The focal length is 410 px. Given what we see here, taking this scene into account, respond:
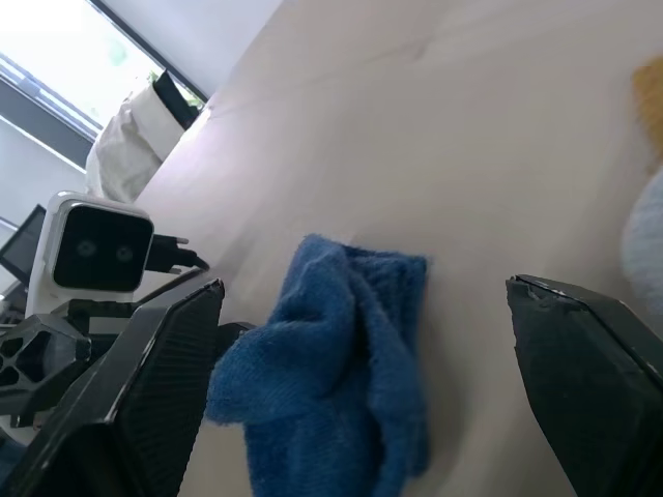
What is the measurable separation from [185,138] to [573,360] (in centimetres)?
64.4

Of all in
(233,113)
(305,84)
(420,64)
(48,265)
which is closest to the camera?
(48,265)

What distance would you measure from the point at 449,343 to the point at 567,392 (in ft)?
0.186

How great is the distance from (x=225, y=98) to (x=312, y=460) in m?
0.564

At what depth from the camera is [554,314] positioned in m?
0.078

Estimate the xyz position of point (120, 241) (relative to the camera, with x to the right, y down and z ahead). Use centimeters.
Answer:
(-10.7, -0.3, 21.0)

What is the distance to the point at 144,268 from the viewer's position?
8.71 inches

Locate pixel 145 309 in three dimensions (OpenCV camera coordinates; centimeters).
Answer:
(-3.4, 1.2, 7.7)

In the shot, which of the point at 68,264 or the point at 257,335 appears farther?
the point at 68,264

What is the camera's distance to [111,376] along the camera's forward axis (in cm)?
6.1

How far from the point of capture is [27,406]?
15.0cm

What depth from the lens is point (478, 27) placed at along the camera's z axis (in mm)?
227

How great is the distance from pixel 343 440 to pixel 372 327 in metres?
0.033

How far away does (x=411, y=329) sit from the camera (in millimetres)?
140

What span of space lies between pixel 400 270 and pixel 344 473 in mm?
69

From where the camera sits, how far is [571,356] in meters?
0.072

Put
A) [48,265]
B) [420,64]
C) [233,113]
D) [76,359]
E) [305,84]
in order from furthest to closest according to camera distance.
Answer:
[233,113] → [305,84] → [420,64] → [48,265] → [76,359]

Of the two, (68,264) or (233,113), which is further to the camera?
(233,113)

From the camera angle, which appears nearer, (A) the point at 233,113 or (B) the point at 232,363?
(B) the point at 232,363

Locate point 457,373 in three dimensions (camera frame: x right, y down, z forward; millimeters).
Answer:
(38, 37, 121)

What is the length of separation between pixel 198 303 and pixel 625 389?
76 millimetres

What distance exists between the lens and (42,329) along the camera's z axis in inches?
6.18

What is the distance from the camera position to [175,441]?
0.229 feet
